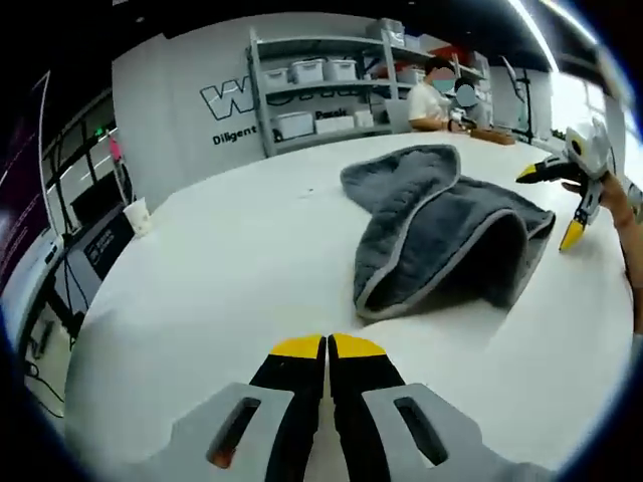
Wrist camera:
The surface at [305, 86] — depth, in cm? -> 164.6 cm
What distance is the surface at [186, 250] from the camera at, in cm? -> 29.0 cm
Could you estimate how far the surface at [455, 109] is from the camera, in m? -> 1.201 m
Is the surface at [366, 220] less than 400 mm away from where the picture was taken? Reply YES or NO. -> YES
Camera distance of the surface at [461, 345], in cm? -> 11.4 cm
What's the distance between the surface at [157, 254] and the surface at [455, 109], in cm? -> 191.2 cm
